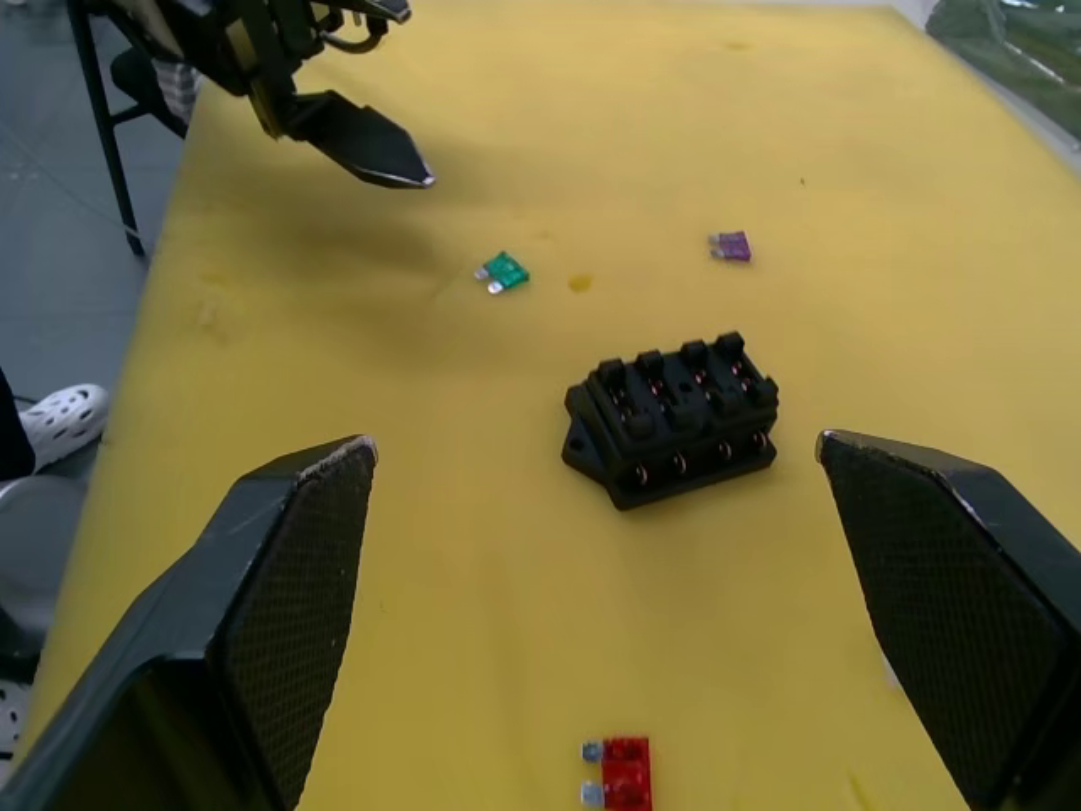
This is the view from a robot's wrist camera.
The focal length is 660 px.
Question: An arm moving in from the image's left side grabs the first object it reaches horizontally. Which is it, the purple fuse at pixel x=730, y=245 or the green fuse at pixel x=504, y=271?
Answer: the green fuse

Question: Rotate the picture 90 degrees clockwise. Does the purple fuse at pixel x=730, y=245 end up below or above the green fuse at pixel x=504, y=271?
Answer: below

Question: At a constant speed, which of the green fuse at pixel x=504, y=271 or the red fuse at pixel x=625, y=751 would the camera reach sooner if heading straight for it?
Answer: the red fuse

